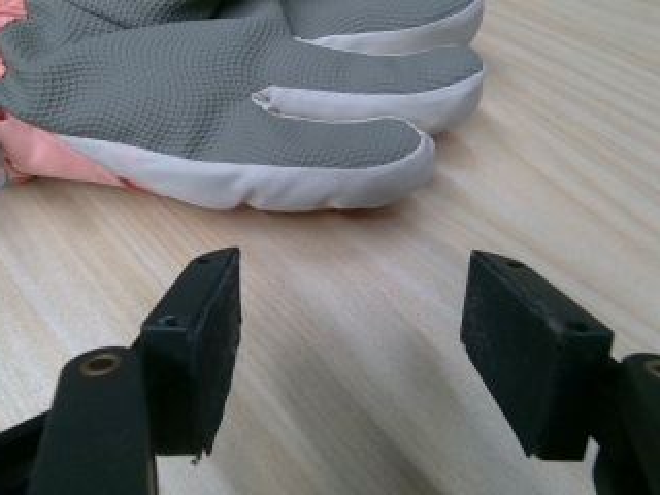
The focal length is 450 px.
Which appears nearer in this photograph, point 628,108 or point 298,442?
point 298,442

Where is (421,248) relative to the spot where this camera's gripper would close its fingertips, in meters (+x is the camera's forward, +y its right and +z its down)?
(0.026, 0.024, -0.006)

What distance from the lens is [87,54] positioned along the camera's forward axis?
0.397ft

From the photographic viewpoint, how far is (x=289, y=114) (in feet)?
0.430

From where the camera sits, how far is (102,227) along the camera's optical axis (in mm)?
140

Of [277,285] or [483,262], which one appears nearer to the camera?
[483,262]

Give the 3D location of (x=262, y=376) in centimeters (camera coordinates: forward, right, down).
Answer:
(12.1, -1.8, 3.5)

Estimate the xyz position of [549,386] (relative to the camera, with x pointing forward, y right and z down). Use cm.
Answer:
(7.0, 3.4, 2.1)

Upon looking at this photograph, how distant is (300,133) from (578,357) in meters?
0.087

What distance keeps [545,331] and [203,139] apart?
3.84 inches

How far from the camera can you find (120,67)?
12.2 cm

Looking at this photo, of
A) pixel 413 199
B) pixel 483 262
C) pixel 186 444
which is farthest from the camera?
pixel 413 199

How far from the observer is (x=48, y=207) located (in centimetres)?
14.2

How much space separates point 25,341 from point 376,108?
0.397ft

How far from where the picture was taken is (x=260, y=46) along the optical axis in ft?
0.433

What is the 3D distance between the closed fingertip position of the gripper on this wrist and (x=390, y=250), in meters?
0.030

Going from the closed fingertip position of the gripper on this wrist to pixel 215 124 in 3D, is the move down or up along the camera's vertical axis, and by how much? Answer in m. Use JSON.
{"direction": "up", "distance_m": 0.041}

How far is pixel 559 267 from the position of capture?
136 millimetres

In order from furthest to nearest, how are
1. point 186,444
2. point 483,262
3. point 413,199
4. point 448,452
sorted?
1. point 413,199
2. point 448,452
3. point 483,262
4. point 186,444

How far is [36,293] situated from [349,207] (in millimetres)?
97

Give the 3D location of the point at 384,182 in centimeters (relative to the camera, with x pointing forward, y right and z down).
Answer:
(12.3, 1.5, -1.8)

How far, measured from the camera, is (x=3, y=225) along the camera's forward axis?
0.139 metres

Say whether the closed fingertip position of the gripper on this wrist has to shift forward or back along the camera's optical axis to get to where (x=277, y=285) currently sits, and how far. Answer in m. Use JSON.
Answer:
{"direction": "forward", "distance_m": 0.020}

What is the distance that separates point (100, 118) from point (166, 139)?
19mm

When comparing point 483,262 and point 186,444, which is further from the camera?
point 483,262

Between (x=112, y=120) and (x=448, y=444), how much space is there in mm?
124

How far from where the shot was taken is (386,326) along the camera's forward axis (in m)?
0.127
